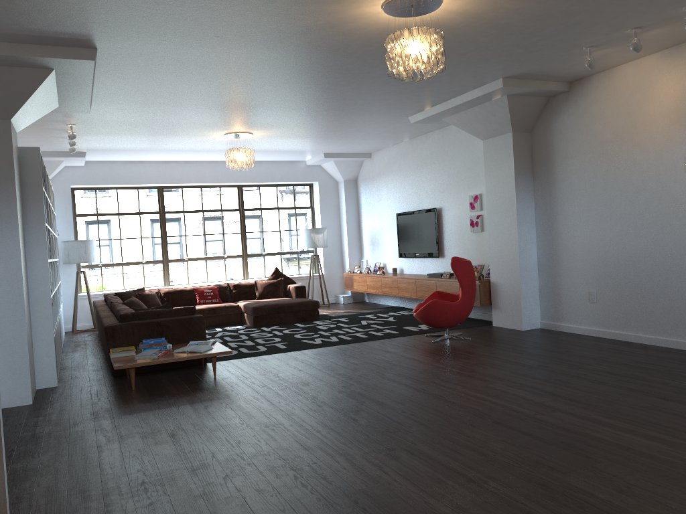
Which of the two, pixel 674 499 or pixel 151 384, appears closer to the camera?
pixel 674 499

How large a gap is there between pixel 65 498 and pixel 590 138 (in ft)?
20.5

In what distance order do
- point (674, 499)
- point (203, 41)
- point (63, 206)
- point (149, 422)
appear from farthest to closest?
point (63, 206), point (203, 41), point (149, 422), point (674, 499)

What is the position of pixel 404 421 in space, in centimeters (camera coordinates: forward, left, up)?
(417, -43, -115)

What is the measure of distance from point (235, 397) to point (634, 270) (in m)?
4.39

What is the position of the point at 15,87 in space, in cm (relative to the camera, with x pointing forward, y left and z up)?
(506, 279, 145)

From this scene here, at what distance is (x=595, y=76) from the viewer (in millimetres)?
6690

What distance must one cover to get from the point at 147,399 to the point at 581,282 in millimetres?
5008

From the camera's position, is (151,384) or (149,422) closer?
(149,422)

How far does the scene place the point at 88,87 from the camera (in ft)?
18.6

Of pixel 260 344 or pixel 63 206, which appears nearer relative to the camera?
pixel 260 344

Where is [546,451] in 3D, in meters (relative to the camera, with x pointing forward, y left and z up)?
(3.44, -1.18, -1.13)

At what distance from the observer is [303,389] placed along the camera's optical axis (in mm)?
5238

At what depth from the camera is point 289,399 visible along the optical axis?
16.2 ft

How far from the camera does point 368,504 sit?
2895mm

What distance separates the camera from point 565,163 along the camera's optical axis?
718cm

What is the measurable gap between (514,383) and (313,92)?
383 centimetres

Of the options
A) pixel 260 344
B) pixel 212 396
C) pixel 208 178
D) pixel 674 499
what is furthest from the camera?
pixel 208 178

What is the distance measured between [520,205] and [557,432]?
434cm

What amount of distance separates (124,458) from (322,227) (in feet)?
27.1

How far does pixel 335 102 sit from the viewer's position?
729 centimetres

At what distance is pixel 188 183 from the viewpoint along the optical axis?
11298 millimetres

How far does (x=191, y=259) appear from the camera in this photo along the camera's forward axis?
11645 millimetres
